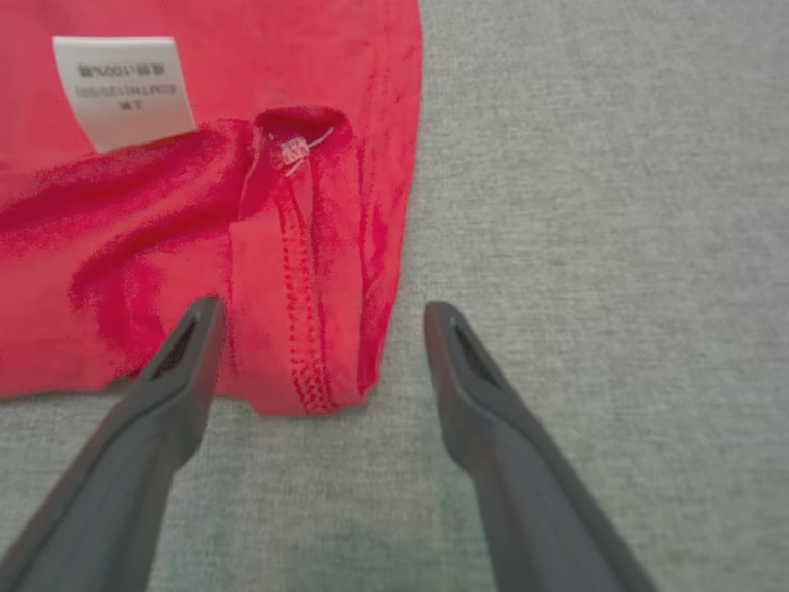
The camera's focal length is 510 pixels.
Input: Suppose another picture is butted against this photo's left edge. Is the white label at (122, 76) nearer that shared border than the opposite edge?
Output: yes
Input: When adding a border on one side to centre the white label at (122, 76), which side is left without a border, left or right?
Output: right
